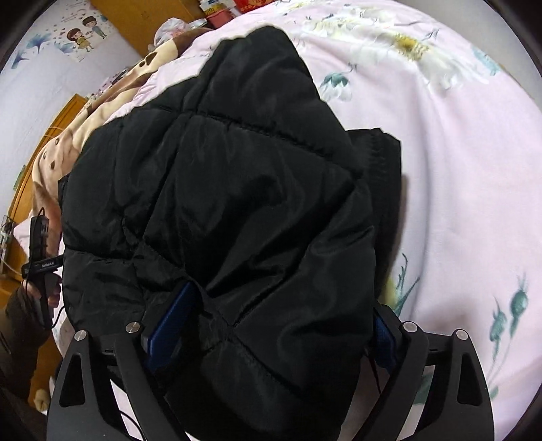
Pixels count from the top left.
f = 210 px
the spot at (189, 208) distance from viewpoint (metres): 0.100
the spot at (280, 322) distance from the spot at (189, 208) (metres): 0.069
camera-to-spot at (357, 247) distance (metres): 0.080
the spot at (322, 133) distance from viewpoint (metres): 0.086
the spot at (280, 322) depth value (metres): 0.076
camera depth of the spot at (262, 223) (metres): 0.090
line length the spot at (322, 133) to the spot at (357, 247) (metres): 0.053
